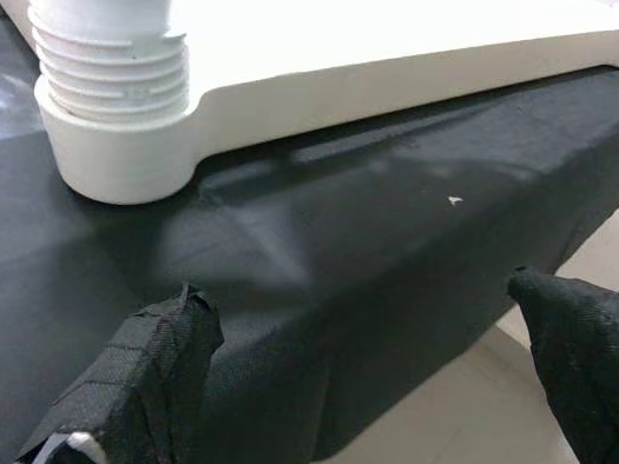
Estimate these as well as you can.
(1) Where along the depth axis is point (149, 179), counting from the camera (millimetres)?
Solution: 170mm
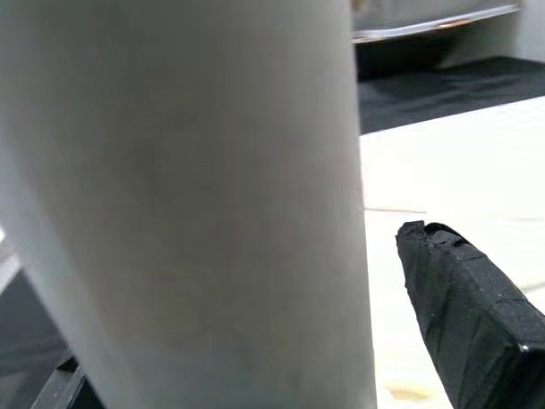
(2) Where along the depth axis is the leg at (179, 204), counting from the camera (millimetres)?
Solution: 49mm
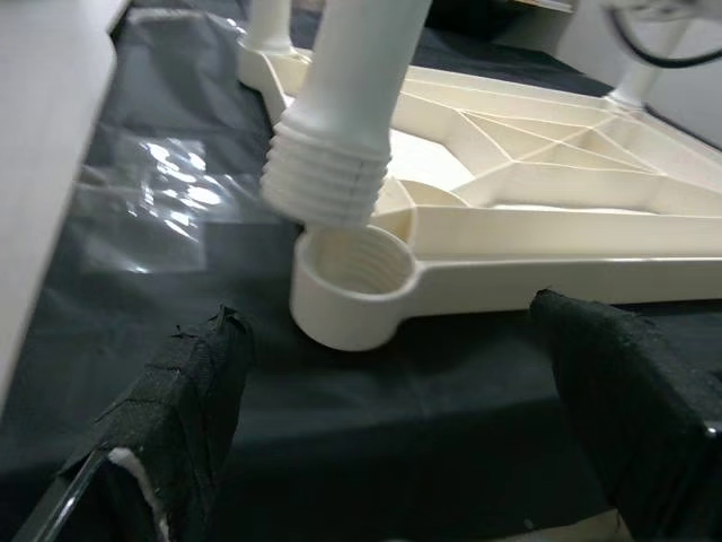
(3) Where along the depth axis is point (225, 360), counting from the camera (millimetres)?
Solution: 82mm
